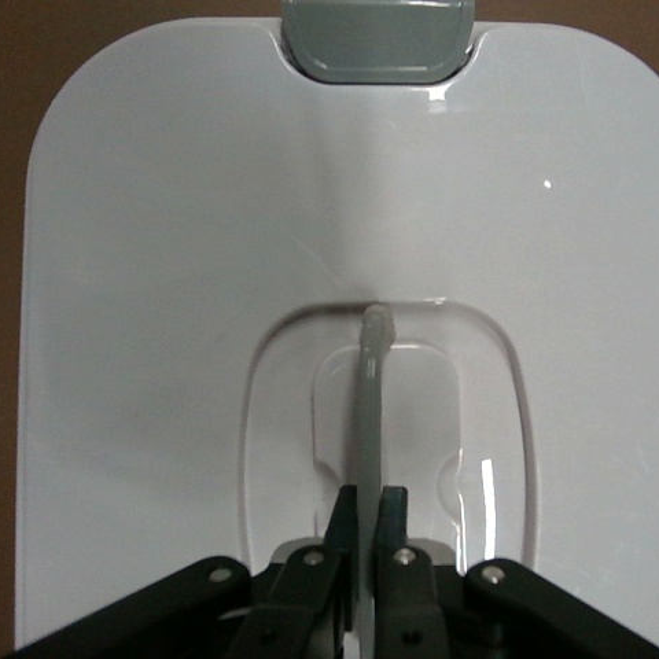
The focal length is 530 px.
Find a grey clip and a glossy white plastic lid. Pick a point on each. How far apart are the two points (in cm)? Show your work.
Grey clip: pixel (365, 41), depth ≈ 18.6 cm
Glossy white plastic lid: pixel (218, 192), depth ≈ 19.2 cm
Offset in the image plane ≈ 7.5 cm
Depth offset = 19.2 - 18.6 = 0.6 cm
Total distance = √(offset in the image plane² + depth offset²) = √(7.5² + 0.6²) = 7.5 cm
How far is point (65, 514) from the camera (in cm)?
20.6
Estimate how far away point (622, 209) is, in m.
0.20
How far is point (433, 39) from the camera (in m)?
0.18
